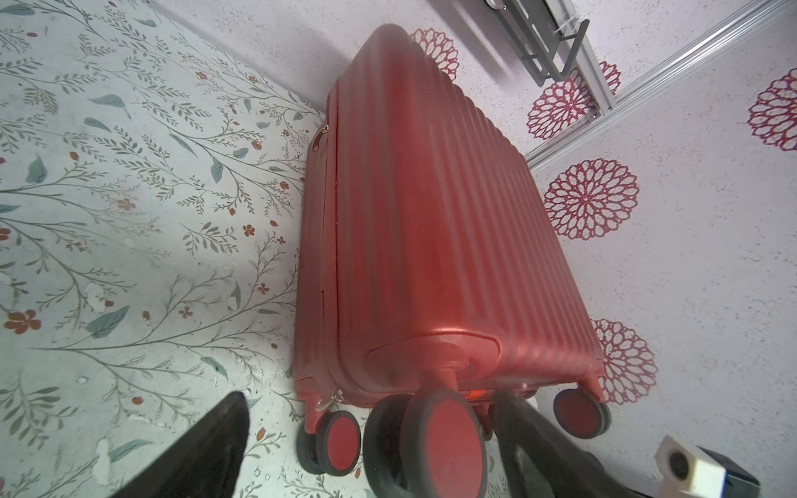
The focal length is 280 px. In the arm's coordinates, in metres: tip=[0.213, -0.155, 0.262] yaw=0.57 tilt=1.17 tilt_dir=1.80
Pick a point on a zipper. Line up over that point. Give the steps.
Zipper: at (335, 225)
Spot straight below the gripper: (207, 428)
Gap right in the picture ≈ 0.036 m
Gap up in the picture ≈ 0.158 m
Picture right, in the arm's axes = (cos(yaw), sin(yaw)) = (cos(0.57), sin(0.57)) = (0.842, 0.540)
Picture up, in the arm's axes = (-sin(yaw), cos(yaw)) = (-0.540, 0.842)
Move = gap right × picture right + gap up × picture up = 0.036 × (0.842, 0.540) + 0.158 × (-0.540, 0.842) = (-0.055, 0.152) m
Target = tip + move = (0.213, -0.155) + (-0.055, 0.152) = (0.158, -0.003) m
Distance to move = √((-0.055)² + 0.152²) = 0.162 m
Lined up already (within 0.02 m)? 0.162 ≥ 0.02, so no
